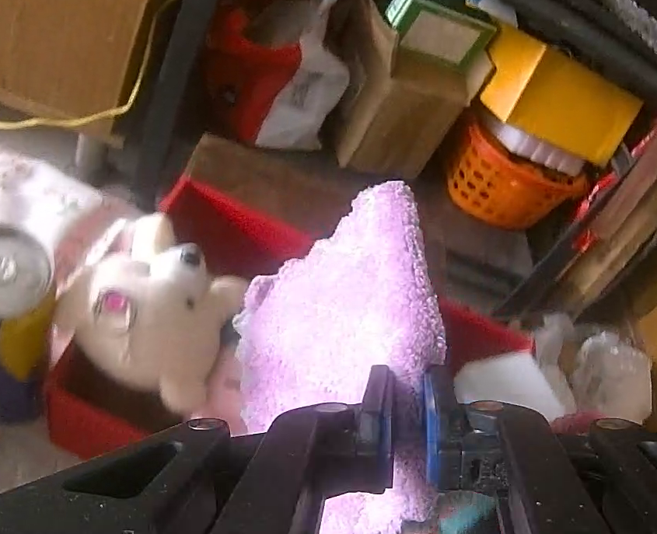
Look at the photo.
Q: Say which is more distant from the camera: point [164, 285] or the red bin @ [228, 221].
A: The red bin @ [228, 221].
Q: Say which is more distant from the camera: point [167, 360] or the lilac fuzzy cloth @ [353, 291].
A: Point [167, 360].
Q: Say which is more distant from the camera: point [616, 364] or point [522, 344].
A: Point [616, 364].
